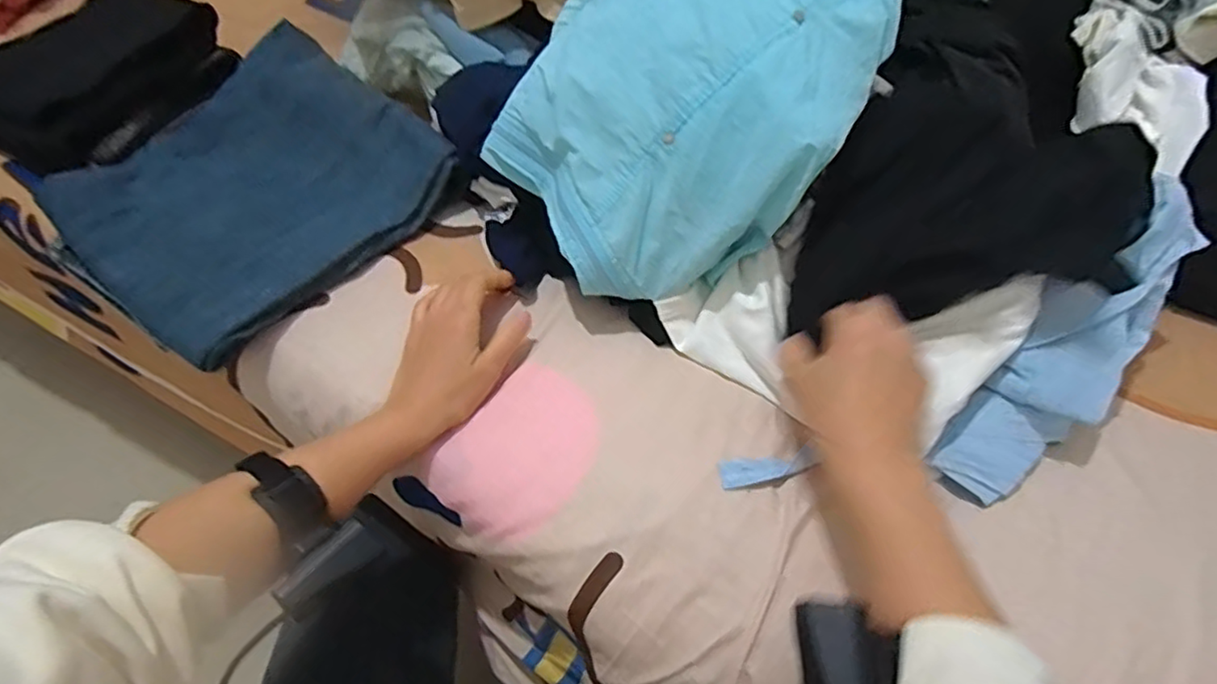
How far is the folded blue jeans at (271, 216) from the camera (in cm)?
59.8
